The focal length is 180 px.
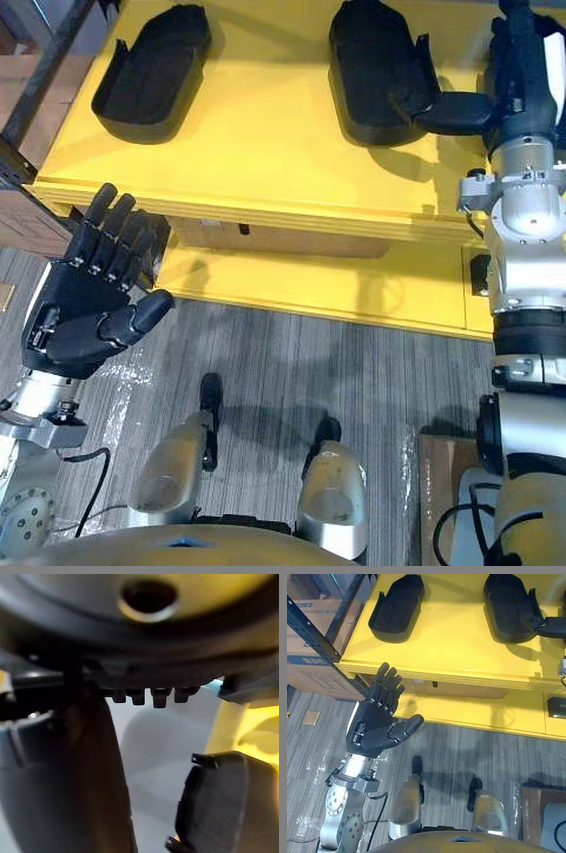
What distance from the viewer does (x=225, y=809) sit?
10.1 cm

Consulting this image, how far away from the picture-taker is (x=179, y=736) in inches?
6.16

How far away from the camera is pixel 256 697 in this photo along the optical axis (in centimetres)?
9.8

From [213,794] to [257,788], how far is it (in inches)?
0.96

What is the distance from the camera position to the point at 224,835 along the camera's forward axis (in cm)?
9.7

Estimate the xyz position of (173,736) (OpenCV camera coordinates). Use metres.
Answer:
(0.030, 0.021, 0.158)

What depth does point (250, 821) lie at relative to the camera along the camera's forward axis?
9.6 centimetres

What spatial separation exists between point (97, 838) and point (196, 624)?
0.07 meters

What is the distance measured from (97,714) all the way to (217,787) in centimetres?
9.4

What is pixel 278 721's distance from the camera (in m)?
0.11

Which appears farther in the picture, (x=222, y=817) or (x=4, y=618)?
(x=222, y=817)

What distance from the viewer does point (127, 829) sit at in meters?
0.07

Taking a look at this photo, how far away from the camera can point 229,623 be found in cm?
4.6

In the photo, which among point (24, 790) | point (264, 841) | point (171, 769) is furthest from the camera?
point (171, 769)

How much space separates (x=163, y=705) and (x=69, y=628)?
92 mm

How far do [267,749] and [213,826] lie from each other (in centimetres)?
6.6

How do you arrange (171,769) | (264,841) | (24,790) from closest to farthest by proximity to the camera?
(24,790) → (264,841) → (171,769)

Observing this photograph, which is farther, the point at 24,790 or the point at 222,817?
the point at 222,817

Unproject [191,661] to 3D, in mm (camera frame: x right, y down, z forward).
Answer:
(15, -15, 53)

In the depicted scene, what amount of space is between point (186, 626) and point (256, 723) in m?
0.11

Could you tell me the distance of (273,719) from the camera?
115mm

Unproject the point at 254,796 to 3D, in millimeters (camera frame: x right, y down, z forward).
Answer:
(65, 47, 100)

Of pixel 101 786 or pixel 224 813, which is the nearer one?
pixel 101 786
